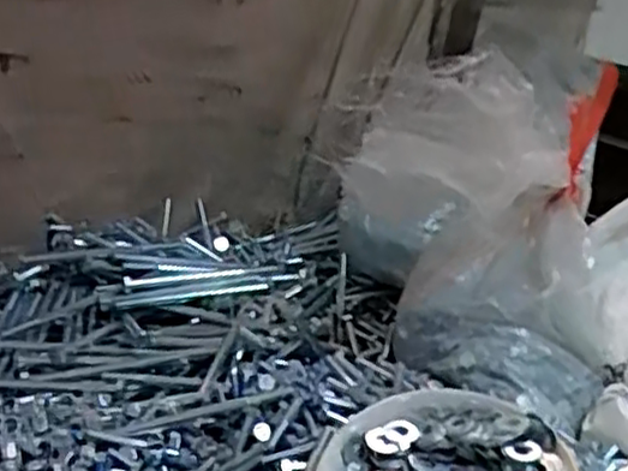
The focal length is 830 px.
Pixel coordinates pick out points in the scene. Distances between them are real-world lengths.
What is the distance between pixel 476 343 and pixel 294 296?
23.4 centimetres

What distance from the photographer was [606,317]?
0.711 metres

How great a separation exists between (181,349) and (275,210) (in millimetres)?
410

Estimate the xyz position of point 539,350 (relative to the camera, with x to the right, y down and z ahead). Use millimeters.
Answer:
(175, 89, 644)

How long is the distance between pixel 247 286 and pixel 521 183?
0.911ft

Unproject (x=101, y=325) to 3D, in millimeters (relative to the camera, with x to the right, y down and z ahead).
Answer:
(-194, 82, 754)

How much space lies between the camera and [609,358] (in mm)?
670

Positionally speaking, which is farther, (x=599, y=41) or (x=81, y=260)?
(x=599, y=41)

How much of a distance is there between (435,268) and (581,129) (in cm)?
18.6

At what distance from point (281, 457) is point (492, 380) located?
18.0cm

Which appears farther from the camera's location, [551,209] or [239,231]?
[239,231]

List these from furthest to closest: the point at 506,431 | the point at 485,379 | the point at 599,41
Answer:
the point at 599,41, the point at 485,379, the point at 506,431

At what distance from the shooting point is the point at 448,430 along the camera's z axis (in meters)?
0.474

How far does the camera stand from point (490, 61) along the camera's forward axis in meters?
0.640

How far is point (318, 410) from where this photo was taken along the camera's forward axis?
0.571 metres

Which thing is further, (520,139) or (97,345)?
(97,345)

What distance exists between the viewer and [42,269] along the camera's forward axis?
2.559 ft

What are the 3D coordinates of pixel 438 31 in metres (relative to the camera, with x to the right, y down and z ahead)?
(0.187, -0.305, 1.242)

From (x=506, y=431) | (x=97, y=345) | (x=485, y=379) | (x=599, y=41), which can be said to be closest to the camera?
(x=506, y=431)

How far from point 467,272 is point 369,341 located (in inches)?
6.23

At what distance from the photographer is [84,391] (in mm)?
691

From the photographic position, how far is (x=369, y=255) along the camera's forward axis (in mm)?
909

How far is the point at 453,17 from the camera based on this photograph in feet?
4.129
